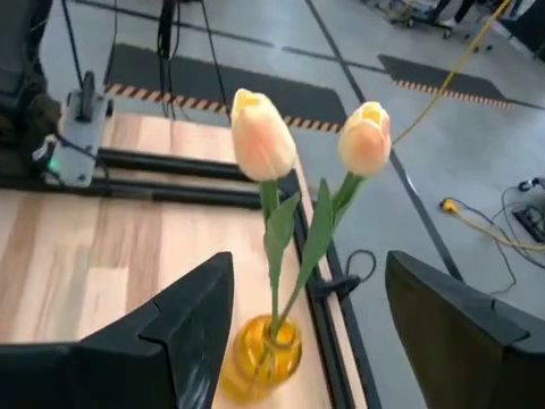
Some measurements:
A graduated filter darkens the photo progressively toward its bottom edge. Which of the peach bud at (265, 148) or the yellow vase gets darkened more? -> The yellow vase
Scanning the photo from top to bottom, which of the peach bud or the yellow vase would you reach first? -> The peach bud
